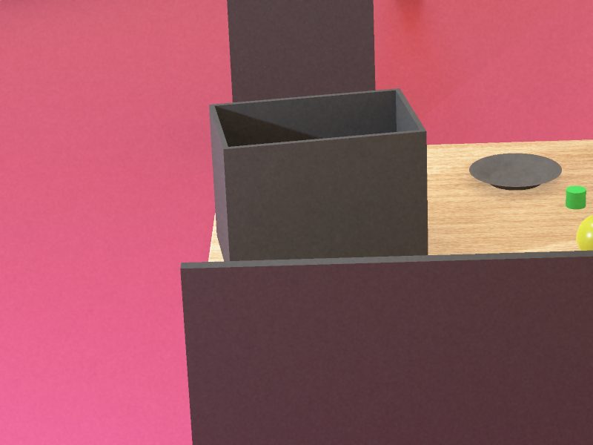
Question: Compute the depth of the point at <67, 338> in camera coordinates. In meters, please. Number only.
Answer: 4.06

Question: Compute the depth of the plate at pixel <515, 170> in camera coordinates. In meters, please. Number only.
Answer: 3.21

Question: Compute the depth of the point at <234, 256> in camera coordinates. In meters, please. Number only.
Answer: 2.81

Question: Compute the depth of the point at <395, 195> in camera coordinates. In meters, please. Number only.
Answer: 2.81

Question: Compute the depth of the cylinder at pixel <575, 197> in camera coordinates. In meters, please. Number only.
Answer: 3.04

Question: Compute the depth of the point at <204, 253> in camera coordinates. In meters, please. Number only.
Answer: 4.45

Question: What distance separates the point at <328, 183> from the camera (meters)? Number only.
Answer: 2.79

